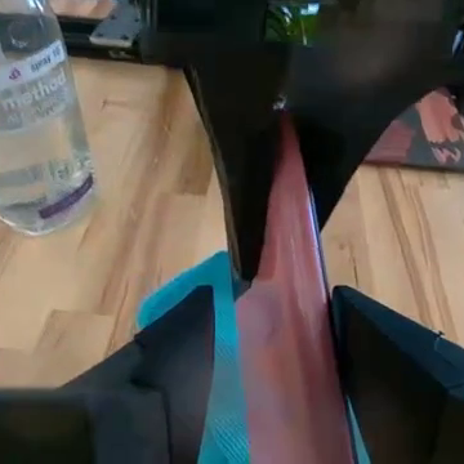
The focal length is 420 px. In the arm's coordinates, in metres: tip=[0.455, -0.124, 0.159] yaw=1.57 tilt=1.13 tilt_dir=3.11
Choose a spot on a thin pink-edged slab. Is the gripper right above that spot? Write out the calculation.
Thin pink-edged slab: pixel (297, 423)
Spot straight below the gripper: (275, 320)
Error right in the picture: about 0.005 m
Error up in the picture: about -0.023 m
Picture right, in the arm's axes = (cos(yaw), sin(yaw)) = (cos(1.57), sin(1.57)) = (0.001, 1.000)
Picture up, in the arm's axes = (-sin(yaw), cos(yaw)) = (-1.000, 0.001)
Move = error right * picture right + error up * picture up = 0.005 * (0.001, 1.000) + (-0.023) * (-1.000, 0.001) = (0.023, 0.005) m
Goal = tip + move = (0.455, -0.124) + (0.023, 0.005) = (0.478, -0.119) m
Distance to move = sqrt(0.023^2 + 0.005^2) = 0.024 m
Lined up (within 0.02 m)? 0.024 >= 0.02, so no
